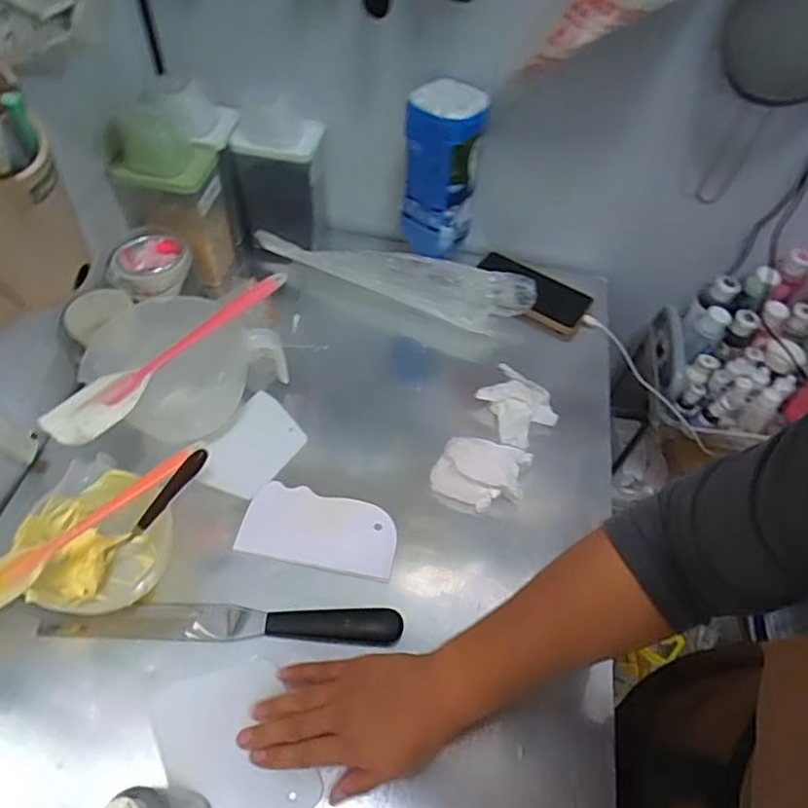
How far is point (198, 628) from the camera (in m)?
0.521
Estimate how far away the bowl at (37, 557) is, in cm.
52.7
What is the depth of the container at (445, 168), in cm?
70.5
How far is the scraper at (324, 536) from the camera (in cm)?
58.2
